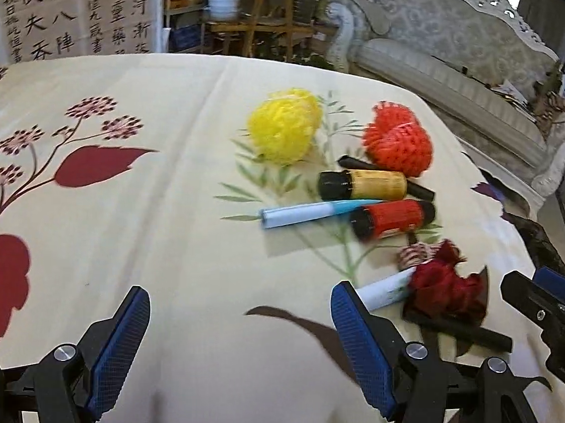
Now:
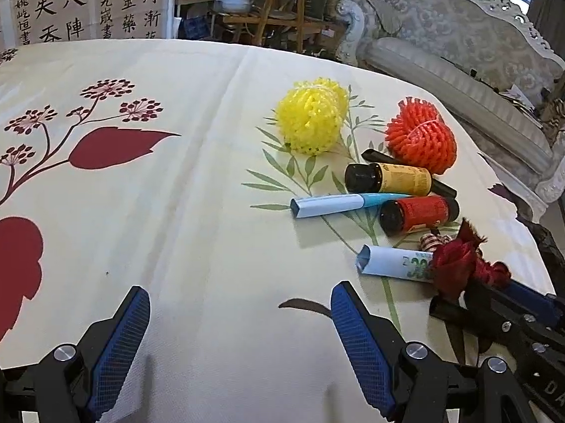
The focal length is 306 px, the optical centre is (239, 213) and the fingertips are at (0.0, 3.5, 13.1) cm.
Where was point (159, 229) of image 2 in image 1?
[134, 243]
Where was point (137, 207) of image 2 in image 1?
[114, 223]
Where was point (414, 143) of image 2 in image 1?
[388, 147]
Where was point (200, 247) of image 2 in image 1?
[171, 259]
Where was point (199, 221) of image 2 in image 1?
[171, 235]
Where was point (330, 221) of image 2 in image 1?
[299, 230]
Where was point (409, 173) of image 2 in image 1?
[382, 178]
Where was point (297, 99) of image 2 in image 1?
[267, 111]
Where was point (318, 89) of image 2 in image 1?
[289, 99]
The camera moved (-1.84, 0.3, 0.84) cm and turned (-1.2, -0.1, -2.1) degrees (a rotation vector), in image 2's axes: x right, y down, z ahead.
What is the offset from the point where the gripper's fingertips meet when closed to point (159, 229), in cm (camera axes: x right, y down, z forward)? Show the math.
In image 1: (134, 243)
Lens distortion: too large to triangulate
Estimated depth ≈ 17.0 cm
Right of the camera = (x - centre x) * depth / focal length = (159 - 239) * 17.0 / 306 = -4.4 cm
Down from the camera = (y - centre y) * depth / focal length = (229 - 213) * 17.0 / 306 = 0.9 cm
From the fingertips = (right, down, depth) - fingertips = (-4.4, 0.9, 17.0) - (0.0, 3.5, 13.1) = (-4.4, -2.6, 3.9) cm
Between the fingers? no
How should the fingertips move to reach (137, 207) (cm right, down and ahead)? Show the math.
In image 1: (114, 223)
Lens distortion: too large to triangulate
Estimated depth ≈ 17.9 cm
Right of the camera ≈ -6.2 cm
Down from the camera ≈ -0.3 cm
From the fingertips = (right, down, depth) - fingertips = (-6.2, -0.3, 17.9) - (0.0, 3.5, 13.1) = (-6.2, -3.8, 4.8) cm
Between the fingers? no
